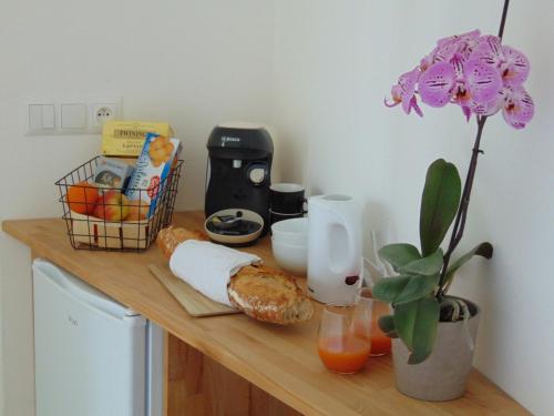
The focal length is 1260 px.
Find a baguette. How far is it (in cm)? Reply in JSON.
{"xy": [254, 286], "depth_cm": 235.1}
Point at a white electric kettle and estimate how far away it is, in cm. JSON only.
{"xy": [334, 249], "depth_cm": 248.0}
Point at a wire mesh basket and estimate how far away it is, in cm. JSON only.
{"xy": [118, 209], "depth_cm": 275.0}
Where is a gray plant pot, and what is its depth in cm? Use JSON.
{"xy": [439, 363], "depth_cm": 208.9}
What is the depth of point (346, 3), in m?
2.725
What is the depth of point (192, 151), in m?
3.129
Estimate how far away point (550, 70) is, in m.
2.054
